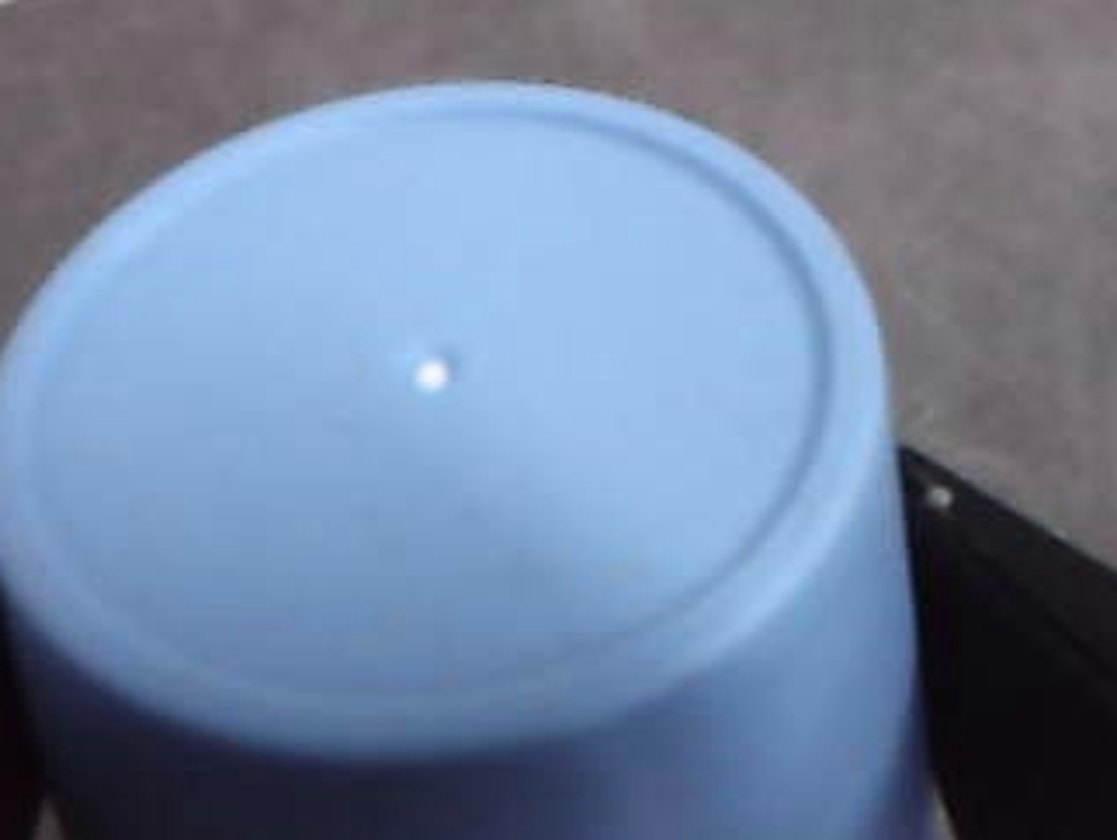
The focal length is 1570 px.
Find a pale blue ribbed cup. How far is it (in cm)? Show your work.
Location: (442, 498)
Edges: (4, 593), (900, 536)
Apparent size = √((900 - 4)² + (593 - 536)²) = 898 px
Real size ≈ 5.3 cm
Distance = focal length × real size / apparent size = 1570 × 5.3 / 898 = 9.3 cm
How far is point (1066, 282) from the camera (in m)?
0.540
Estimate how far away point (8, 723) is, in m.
0.111
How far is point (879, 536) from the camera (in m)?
0.093
